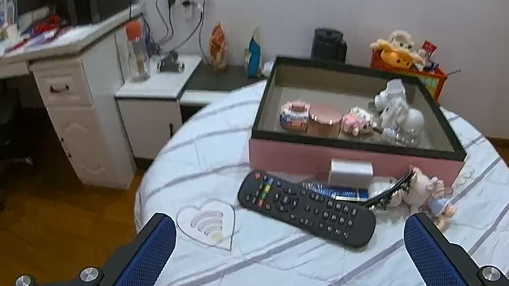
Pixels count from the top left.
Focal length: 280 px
Because of the black remote control, which side of the frame is the safe lane, right or left?

left

Does a band rising from the image's bottom edge touch the black remote control before it touches the white charger block seen at (x=344, y=173)?

yes

To get the black remote control centred in the shot as soon as possible, should the camera turn left or right?

right

Turned upside down by a half turn, would the image show the white charger block seen at (x=344, y=173) in its right half?

no

If a crop mistakenly cut the white charger block seen at (x=344, y=173) out of the photo, which half was removed, right or left?

right

